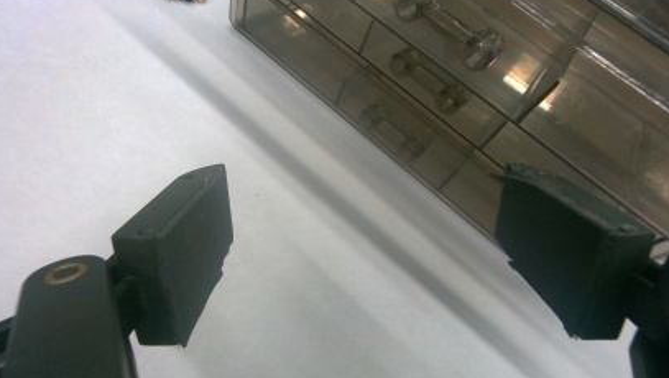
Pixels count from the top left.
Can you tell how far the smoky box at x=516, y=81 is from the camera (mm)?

133 mm

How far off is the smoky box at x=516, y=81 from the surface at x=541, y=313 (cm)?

10.7 cm

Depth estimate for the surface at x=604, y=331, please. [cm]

7.1 cm

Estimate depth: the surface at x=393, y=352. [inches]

5.4 in

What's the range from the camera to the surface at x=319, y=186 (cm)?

16.8 cm

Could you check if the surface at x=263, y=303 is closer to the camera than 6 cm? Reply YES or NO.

NO

